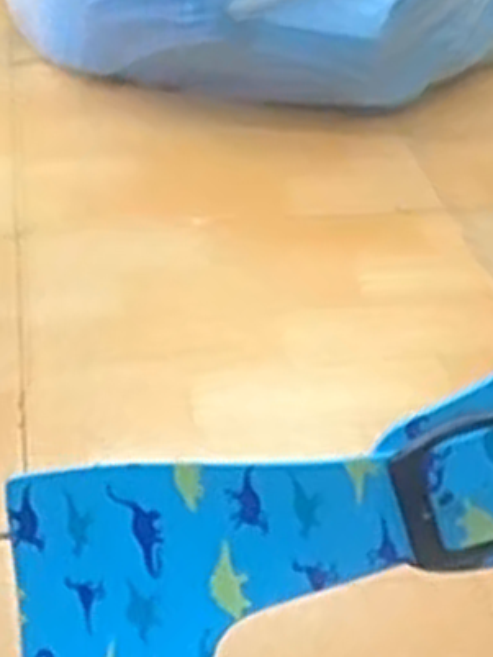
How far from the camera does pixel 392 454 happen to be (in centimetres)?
25.6

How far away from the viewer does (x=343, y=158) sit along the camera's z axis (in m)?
1.296

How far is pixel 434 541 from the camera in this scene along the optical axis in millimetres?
258

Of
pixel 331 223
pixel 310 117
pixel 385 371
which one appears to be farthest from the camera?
pixel 310 117

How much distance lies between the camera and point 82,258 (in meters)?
1.121

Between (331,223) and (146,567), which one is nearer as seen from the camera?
(146,567)

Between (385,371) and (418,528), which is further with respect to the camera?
(385,371)

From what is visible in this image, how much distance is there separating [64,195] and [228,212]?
0.156 m

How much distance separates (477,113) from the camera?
1407 mm

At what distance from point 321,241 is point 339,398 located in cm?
22.1

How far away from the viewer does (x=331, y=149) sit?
1309mm

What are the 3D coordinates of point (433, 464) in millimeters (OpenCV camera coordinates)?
(38, 28, 256)

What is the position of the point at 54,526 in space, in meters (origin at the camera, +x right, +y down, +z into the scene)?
(-0.042, 0.043, 0.280)

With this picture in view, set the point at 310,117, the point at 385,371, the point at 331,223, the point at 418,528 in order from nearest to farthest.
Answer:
the point at 418,528
the point at 385,371
the point at 331,223
the point at 310,117

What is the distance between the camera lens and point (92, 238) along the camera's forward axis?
45.00 inches

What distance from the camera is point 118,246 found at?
3.734ft

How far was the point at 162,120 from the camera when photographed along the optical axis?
1.345 meters

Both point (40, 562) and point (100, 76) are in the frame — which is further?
point (100, 76)

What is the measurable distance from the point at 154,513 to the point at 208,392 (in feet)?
2.336

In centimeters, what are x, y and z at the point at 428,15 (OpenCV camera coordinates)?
(19.1, -32.6, 134.0)

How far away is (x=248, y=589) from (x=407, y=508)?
0.038 metres

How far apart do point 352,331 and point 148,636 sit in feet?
2.531
